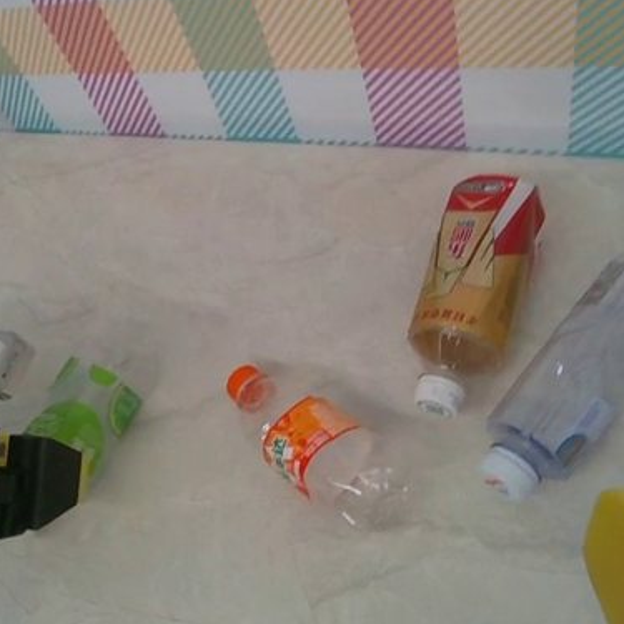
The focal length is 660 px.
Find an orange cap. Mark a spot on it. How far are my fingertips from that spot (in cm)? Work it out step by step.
Where the fingertips would meet: pixel (257, 528), depth ≈ 9.3 cm
Orange cap: pixel (243, 378), depth ≈ 48.6 cm
Forward = object depth - fingertip depth = 48.6 - 9.3 = 39.3 cm
Right of the fingertips ≈ -0.4 cm
Down from the fingertips ≈ 3.7 cm
Total distance = √(forward² + right² + down²) = √(39.3² + (-0.4)² + 3.7²) = 39.5 cm
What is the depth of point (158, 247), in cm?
64.8
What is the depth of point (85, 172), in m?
0.766
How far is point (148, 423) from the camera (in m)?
0.527
